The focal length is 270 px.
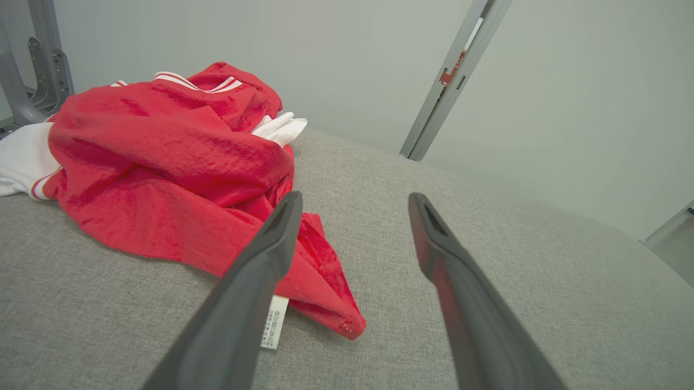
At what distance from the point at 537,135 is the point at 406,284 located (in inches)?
29.22

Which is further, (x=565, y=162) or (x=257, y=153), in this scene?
(x=565, y=162)

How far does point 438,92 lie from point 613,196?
0.732 meters

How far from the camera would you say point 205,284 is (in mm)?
189

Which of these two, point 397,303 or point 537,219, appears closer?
point 397,303

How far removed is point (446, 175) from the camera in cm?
46.2

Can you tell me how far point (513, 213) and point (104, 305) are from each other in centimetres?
50.2

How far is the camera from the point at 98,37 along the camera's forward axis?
0.645 m

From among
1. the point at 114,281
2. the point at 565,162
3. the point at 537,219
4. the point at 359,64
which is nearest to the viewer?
the point at 114,281

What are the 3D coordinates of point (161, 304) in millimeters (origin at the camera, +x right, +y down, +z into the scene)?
(-123, 79, 172)

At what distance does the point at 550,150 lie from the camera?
2.523ft

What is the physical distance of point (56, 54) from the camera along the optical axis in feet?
2.153

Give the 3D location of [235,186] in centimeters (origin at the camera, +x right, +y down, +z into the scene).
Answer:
(-9.2, 0.0, 21.8)

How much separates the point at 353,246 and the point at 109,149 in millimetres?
212

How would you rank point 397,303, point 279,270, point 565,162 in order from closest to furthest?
1. point 279,270
2. point 397,303
3. point 565,162

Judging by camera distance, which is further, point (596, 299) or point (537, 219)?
point (537, 219)

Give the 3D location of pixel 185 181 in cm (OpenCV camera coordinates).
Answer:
(-12.3, -0.3, 20.1)

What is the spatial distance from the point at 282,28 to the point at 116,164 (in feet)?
1.820

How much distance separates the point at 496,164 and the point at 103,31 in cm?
114.3

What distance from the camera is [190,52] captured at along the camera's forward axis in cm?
66.2

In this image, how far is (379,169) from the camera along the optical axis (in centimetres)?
39.6

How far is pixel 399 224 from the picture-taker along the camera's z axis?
0.303 m

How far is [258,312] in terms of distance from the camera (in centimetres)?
6.8
